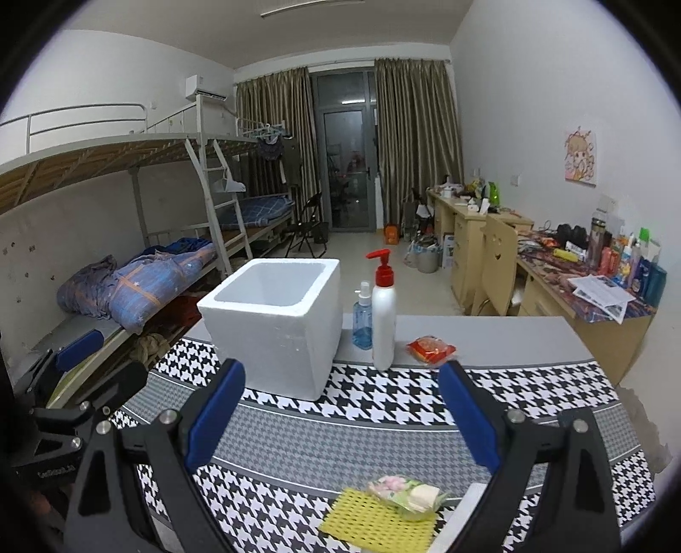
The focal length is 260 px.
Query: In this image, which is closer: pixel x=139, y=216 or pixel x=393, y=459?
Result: Pixel x=393, y=459, it seems.
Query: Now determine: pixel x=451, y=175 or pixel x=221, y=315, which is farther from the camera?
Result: Pixel x=451, y=175 is more distant.
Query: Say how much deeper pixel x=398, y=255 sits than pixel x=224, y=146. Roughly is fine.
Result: Looks like 2 ft.
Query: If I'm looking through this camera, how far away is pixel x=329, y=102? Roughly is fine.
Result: That's 10 ft.
